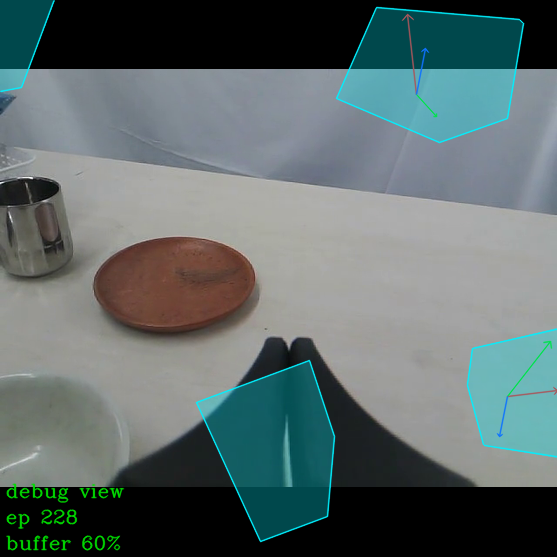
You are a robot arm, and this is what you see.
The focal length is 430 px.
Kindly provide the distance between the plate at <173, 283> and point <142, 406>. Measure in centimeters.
14.3 centimeters
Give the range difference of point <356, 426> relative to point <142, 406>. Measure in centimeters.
-23.9 centimeters
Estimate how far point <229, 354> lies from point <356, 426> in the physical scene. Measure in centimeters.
29.8 centimeters
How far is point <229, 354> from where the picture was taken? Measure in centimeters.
36.2 centimeters
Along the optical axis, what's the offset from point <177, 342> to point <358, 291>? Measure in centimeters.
8.2 centimeters
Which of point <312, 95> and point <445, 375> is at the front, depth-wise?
point <445, 375>
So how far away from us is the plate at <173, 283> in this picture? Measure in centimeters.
43.0 centimeters
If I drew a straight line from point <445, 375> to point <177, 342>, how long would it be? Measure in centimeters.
22.8 centimeters
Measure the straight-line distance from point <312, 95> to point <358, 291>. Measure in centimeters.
36.2 centimeters
